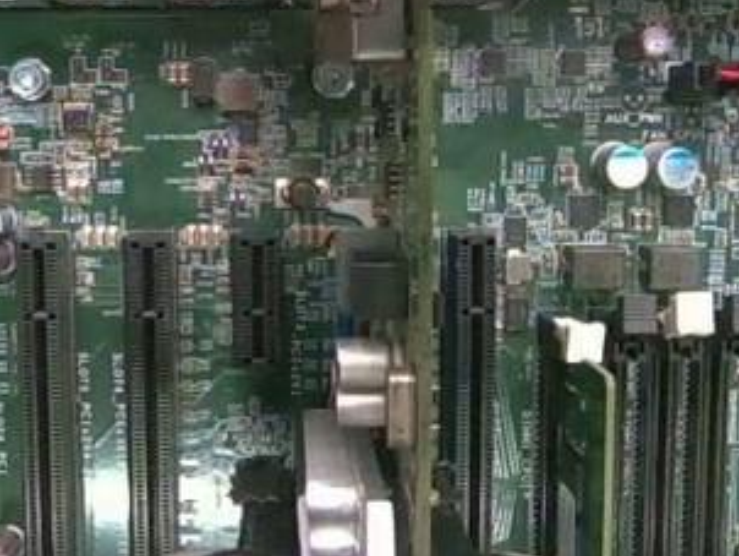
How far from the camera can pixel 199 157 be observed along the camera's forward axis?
18.3cm

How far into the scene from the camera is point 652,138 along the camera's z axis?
0.629 ft

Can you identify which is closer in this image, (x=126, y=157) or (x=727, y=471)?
(x=126, y=157)

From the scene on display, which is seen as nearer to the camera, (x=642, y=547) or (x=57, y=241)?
(x=57, y=241)

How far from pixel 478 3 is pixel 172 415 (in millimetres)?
99

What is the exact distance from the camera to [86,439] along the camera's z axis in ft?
0.621

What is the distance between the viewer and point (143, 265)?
0.181 m

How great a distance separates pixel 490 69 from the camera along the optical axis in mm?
186

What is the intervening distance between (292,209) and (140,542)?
7.2cm

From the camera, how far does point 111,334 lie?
0.186 meters

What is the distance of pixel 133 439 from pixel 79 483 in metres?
0.014

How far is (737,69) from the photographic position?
17.3cm

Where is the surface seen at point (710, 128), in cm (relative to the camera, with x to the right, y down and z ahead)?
(6.7, -3.0, 19.3)

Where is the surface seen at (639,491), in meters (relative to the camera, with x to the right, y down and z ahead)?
(0.053, 0.042, 0.202)

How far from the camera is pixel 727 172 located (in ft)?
0.639

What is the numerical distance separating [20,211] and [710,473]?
0.146 meters

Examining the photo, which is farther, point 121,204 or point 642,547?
point 642,547

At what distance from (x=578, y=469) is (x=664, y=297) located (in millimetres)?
35

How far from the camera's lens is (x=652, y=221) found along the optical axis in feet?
0.638

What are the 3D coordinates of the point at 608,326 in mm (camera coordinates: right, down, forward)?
(44, 9, 184)
